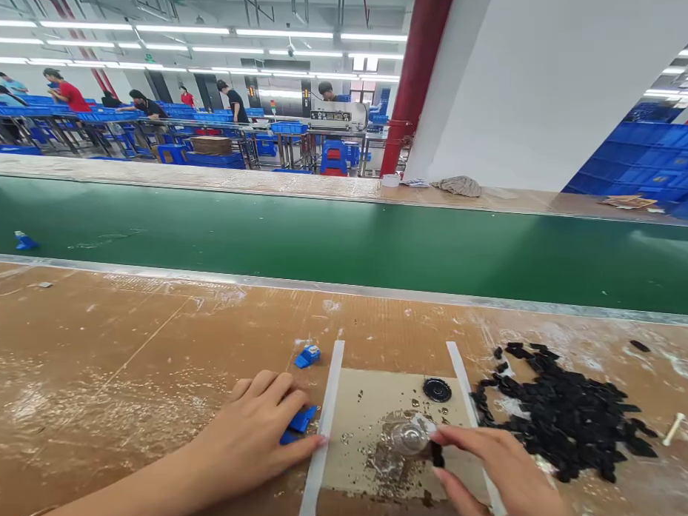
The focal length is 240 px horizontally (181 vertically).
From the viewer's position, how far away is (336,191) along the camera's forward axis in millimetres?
1032

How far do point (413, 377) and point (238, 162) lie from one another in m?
4.022

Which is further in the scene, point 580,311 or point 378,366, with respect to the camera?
point 580,311

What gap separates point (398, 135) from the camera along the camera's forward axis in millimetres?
1660

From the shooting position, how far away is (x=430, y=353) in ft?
1.174

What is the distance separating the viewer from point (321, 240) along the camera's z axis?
132.9 centimetres

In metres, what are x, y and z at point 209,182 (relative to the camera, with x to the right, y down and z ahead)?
(-0.612, -0.451, 1.084)

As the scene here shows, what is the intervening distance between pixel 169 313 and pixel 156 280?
126mm

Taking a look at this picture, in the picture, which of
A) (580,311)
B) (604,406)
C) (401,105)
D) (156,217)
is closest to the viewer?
(604,406)

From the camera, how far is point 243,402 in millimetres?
228

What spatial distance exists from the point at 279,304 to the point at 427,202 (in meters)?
0.861

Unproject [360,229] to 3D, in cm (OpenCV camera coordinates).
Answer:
(11.9, -25.9, 167.3)

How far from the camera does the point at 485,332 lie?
1.310ft

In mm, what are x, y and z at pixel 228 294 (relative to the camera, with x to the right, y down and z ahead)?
(-222, 94, 453)

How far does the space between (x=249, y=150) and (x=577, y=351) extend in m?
4.412

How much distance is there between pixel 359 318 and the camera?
16.15 inches

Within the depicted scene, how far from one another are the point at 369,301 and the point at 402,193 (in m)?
0.823

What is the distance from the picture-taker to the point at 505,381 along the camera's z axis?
12.67 inches

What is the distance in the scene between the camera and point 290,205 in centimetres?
106.4

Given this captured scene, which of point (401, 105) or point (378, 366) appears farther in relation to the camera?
point (401, 105)

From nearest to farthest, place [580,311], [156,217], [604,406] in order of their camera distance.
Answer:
1. [604,406]
2. [580,311]
3. [156,217]

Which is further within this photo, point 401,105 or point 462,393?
point 401,105

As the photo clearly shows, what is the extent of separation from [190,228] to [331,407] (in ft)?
2.654
